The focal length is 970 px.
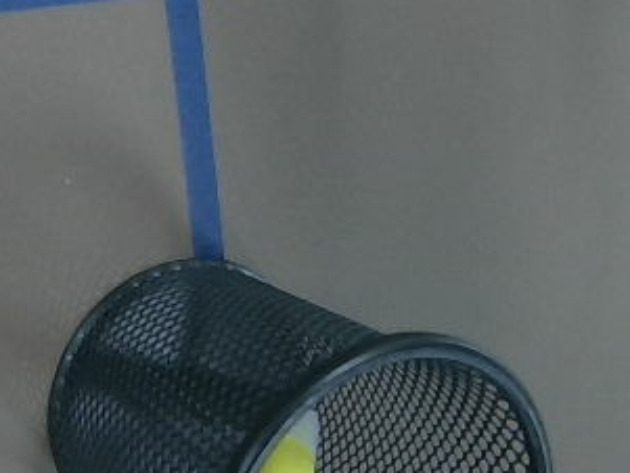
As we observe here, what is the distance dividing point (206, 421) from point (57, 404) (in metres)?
0.06

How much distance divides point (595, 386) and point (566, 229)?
66 mm

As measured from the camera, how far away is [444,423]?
253 millimetres

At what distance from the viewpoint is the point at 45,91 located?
0.801 feet

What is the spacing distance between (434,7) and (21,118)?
13.9 cm

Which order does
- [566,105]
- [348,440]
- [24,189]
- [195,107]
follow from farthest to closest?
1. [566,105]
2. [348,440]
3. [195,107]
4. [24,189]

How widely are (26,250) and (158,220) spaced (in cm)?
3.9

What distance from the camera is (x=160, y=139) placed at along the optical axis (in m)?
0.27

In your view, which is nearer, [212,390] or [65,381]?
[212,390]

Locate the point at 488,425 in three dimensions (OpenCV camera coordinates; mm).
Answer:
(41, 45, 239)

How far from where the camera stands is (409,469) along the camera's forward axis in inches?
10.73

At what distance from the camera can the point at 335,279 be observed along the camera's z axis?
12.16 inches

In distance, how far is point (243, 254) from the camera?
28.8 cm

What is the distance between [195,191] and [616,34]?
0.17 metres

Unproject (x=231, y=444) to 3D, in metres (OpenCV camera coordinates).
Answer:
(-0.018, 0.043, 0.204)

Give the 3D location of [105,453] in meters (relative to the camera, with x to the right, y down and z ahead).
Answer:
(-0.052, 0.054, 0.239)

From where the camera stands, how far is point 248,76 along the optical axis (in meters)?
0.28

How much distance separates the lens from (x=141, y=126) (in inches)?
10.30

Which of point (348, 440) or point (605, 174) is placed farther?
point (605, 174)

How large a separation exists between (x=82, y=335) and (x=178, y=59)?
8.0cm

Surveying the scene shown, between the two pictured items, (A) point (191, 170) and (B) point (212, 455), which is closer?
(B) point (212, 455)

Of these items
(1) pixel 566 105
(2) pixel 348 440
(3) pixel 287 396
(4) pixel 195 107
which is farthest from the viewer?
(1) pixel 566 105

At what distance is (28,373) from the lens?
0.26 meters
